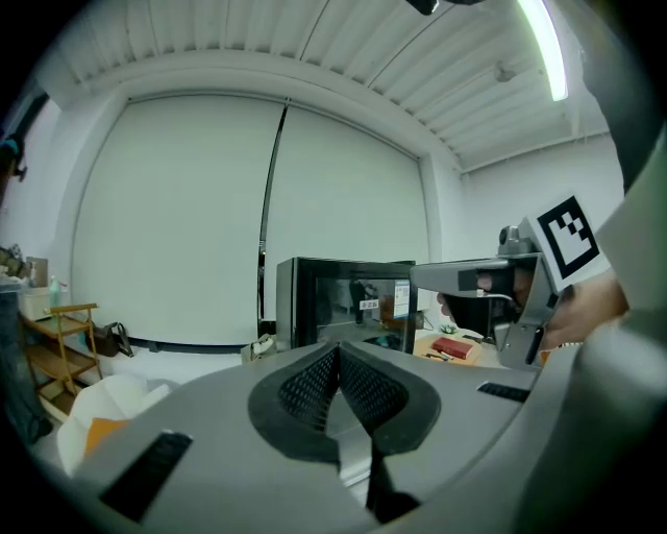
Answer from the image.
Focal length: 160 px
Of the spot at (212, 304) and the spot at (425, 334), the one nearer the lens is the spot at (212, 304).
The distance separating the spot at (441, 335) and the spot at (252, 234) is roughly 1.623 m.
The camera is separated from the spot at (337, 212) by 1.233 m.
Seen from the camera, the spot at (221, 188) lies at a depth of 0.853 m.
